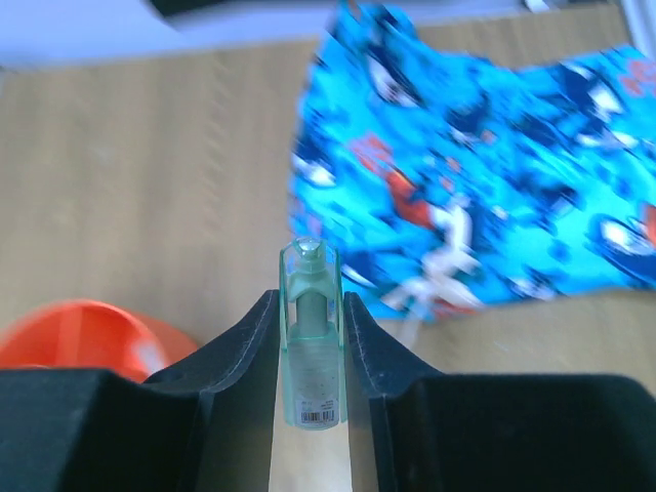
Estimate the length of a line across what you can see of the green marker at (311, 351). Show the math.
Real span ≈ 6.6 cm
Edges: (307, 238), (314, 429)
Apparent span = sqrt((314 - 307)^2 + (429 - 238)^2) = 191 px
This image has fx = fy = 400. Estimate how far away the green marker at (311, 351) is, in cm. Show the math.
Depth = focal length * real span / apparent span = 400 * 6.6 / 191 = 13.8 cm
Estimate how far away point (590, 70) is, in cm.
36.2
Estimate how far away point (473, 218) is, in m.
0.30
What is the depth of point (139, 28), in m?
0.48
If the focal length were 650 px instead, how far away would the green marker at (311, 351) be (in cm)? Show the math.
Depth = focal length * real span / apparent span = 650 * 6.6 / 191 = 22.5 cm
